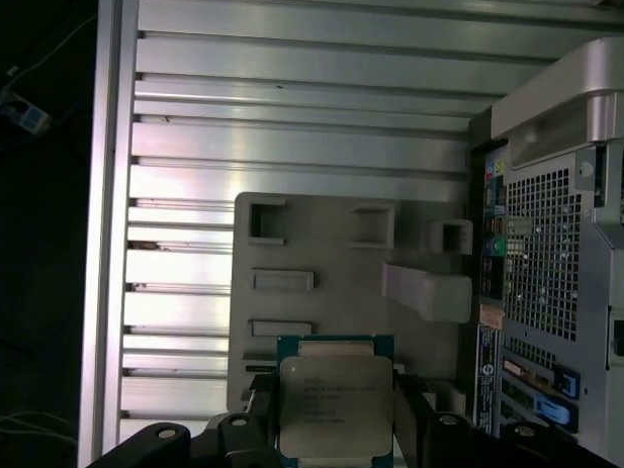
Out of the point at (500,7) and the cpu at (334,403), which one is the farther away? The point at (500,7)
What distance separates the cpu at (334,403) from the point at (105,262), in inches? 12.0in
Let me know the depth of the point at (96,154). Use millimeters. 366mm
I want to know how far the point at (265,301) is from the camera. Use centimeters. 36.6cm
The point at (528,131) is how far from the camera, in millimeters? 300mm
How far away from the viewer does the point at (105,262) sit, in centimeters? 37.0cm
